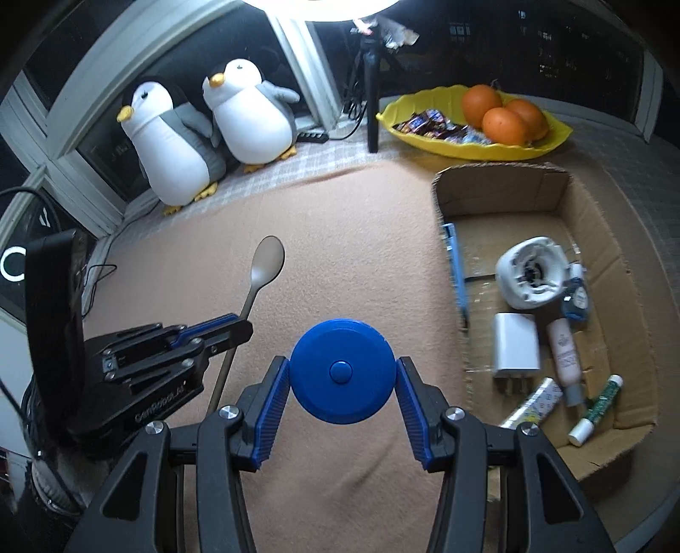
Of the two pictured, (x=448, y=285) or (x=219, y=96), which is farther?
(x=219, y=96)

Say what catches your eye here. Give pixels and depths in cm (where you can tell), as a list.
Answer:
- yellow tray (475,149): 24.0 cm
- open cardboard box (590,221)
- black stand (372,105): 29.9 cm
- spoon (268,260): 21.1 cm
- round blue disc (343,376): 11.0 cm
- white charger (516,349): 15.8 cm

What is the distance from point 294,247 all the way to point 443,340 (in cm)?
19.3

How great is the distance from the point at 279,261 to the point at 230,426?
15.4 cm

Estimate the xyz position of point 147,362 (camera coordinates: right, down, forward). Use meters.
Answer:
(-0.111, 0.038, 0.117)

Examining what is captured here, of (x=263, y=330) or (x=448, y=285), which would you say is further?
(x=263, y=330)

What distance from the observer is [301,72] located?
0.318m

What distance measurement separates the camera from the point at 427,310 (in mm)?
223

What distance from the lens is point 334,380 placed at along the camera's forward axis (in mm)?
110

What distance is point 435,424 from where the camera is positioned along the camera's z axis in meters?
0.072

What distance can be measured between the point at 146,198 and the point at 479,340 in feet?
2.689

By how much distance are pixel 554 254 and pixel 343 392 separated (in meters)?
0.182

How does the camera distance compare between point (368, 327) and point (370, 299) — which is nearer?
point (368, 327)

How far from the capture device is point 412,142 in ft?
0.925

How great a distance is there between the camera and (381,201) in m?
0.297

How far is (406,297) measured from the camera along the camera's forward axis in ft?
0.770

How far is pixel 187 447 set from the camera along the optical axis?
0.061 m

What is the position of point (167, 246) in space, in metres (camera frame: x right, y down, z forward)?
(-0.320, -0.089, 0.401)
